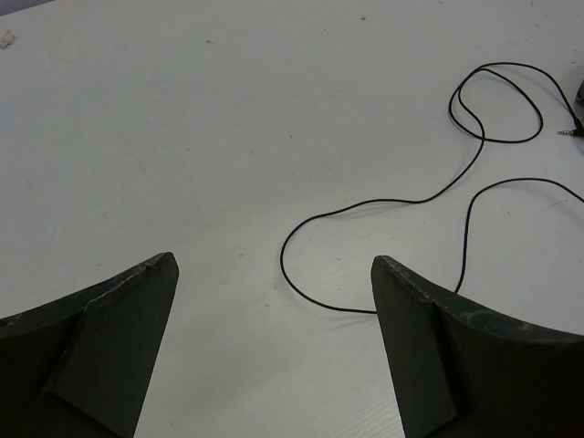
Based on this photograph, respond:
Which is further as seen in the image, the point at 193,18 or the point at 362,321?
the point at 193,18

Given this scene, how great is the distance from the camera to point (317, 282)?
13.33 inches

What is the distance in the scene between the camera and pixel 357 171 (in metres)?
0.39

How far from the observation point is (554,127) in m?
0.41

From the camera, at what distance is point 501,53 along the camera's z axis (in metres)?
0.45

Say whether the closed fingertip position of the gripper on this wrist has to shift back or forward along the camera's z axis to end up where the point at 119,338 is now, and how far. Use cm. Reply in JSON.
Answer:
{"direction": "back", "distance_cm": 4.8}

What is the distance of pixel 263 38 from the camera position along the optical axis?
18.19 inches

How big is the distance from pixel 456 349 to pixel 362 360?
0.26 metres

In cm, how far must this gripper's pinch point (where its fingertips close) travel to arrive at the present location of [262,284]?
19.4

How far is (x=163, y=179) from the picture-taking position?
1.256 ft

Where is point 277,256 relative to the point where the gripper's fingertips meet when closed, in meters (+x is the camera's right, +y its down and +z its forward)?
(-0.002, 0.017, 0.199)

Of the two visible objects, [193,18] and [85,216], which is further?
[193,18]

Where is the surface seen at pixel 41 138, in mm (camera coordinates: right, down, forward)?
(-279, -96, 405)

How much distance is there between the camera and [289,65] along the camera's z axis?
0.44 meters

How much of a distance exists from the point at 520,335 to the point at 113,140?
16.85 inches

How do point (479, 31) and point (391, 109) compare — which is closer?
point (391, 109)

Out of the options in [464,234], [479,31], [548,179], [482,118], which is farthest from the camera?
[479,31]

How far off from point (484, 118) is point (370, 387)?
1.061ft

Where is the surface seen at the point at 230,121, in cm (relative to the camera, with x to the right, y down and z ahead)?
(-6.3, -11.5, 41.1)

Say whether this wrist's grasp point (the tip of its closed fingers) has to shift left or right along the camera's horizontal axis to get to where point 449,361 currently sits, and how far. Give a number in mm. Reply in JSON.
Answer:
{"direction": "right", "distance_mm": 42}

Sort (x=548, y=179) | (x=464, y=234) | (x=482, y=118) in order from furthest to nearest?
(x=482, y=118)
(x=548, y=179)
(x=464, y=234)

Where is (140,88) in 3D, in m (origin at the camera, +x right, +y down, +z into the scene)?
(-0.176, -0.162, 0.432)

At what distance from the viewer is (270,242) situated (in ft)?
1.16

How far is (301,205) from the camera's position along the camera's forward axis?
369mm

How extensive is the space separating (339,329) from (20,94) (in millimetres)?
461

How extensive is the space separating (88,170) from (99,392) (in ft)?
1.17
